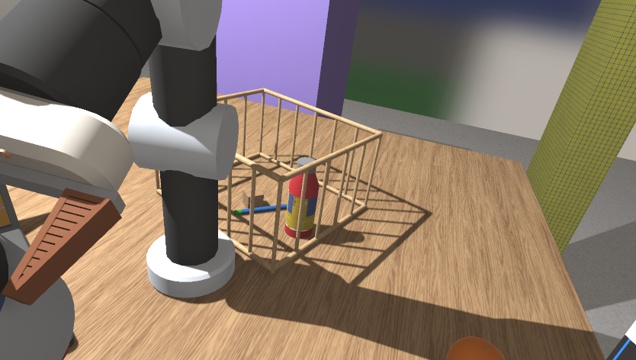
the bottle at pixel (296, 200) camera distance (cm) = 59
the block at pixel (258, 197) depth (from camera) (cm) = 67
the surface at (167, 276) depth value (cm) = 47
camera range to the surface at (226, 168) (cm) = 45
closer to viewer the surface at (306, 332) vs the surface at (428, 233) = surface at (306, 332)
